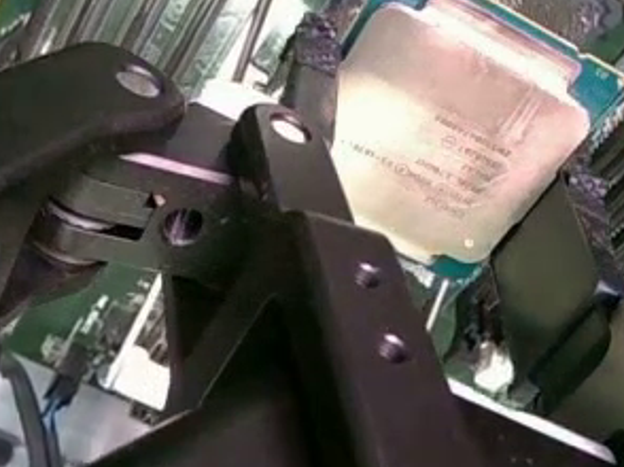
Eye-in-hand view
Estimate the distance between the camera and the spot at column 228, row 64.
18.3 cm
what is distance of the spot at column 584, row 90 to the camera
14.2 cm
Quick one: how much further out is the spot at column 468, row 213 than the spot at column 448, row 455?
8.1 cm
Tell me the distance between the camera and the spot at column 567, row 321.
12.8 cm
